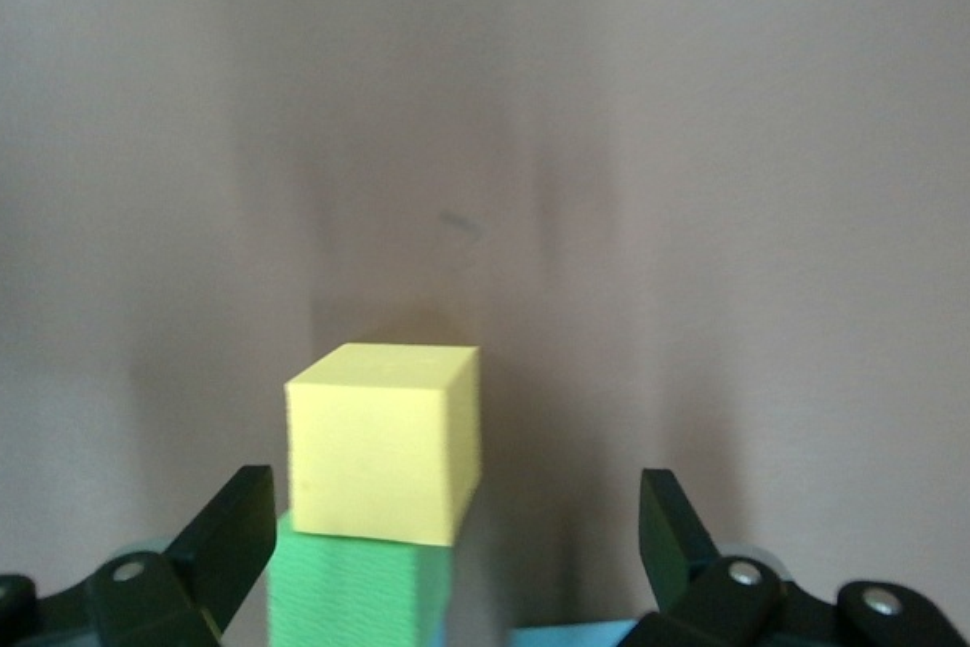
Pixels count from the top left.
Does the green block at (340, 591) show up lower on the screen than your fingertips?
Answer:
Yes.
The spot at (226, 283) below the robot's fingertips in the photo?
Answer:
No.
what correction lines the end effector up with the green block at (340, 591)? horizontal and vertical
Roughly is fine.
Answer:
Approximately 5 cm to the left and 7 cm down.
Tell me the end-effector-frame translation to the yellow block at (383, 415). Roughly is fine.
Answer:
The move is 3 cm to the left, 0 cm up and 6 cm forward.
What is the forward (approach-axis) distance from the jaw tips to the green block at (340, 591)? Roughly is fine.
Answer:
6 cm.
